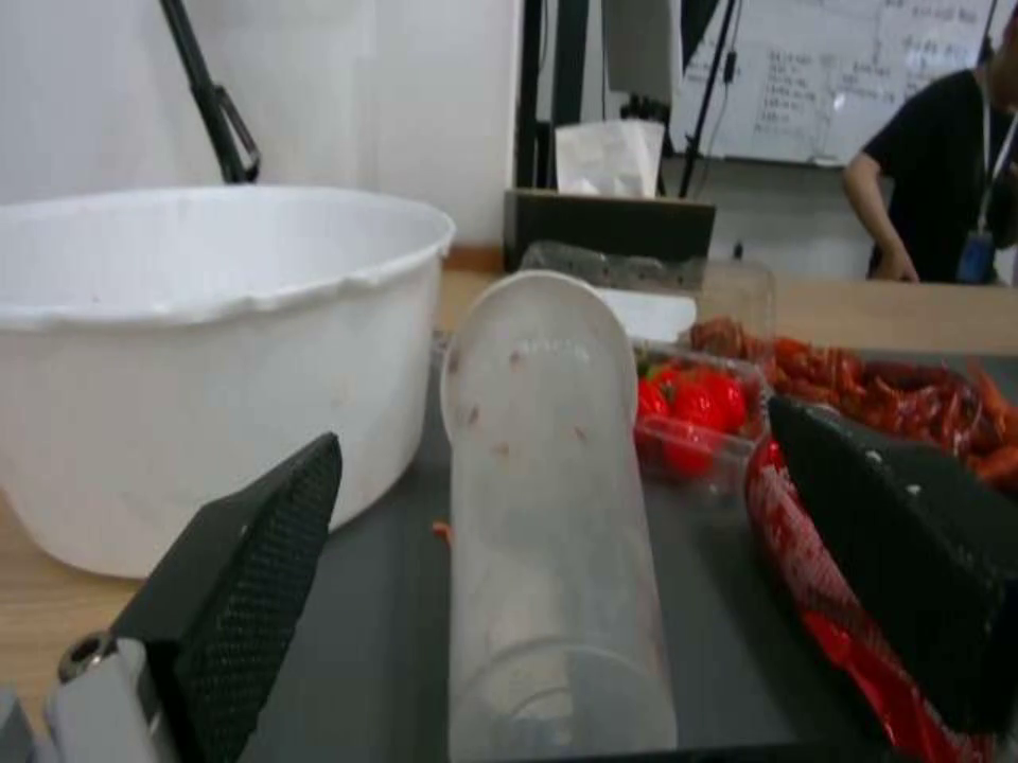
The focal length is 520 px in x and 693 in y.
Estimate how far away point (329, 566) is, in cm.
21.3
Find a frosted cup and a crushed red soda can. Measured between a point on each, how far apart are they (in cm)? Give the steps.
Frosted cup: at (557, 650), depth ≈ 12.3 cm
Crushed red soda can: at (828, 607), depth ≈ 17.6 cm
Difference in the image plane ≈ 9.9 cm
Depth difference = 17.6 - 12.3 = 5.3 cm
Straight-line distance = √(difference in the image plane² + depth difference²) = √(9.9² + 5.3²) = 11.2 cm
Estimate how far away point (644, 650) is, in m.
0.13
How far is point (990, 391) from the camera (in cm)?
33.0
